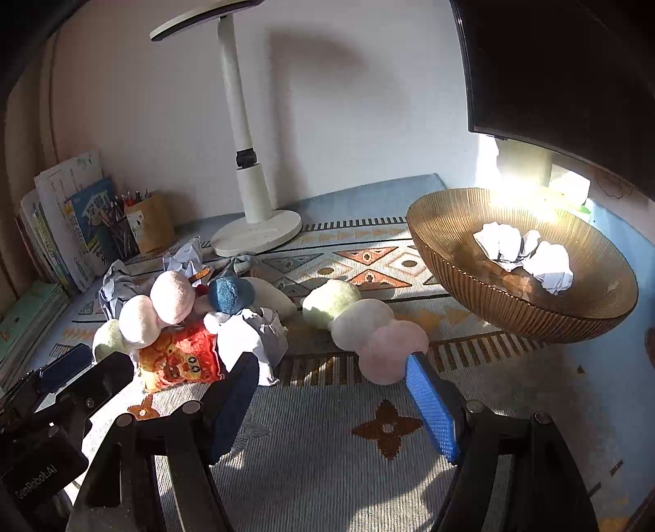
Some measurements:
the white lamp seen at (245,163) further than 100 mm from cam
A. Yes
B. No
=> A. Yes
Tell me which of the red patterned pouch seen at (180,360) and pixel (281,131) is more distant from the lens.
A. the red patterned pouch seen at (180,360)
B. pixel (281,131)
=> B. pixel (281,131)
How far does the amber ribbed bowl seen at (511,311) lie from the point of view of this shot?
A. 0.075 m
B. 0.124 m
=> B. 0.124 m
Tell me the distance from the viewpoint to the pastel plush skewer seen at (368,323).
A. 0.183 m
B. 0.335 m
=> A. 0.183 m
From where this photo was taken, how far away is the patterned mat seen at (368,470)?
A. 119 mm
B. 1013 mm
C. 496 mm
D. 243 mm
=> A. 119 mm
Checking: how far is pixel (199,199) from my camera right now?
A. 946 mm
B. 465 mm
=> B. 465 mm
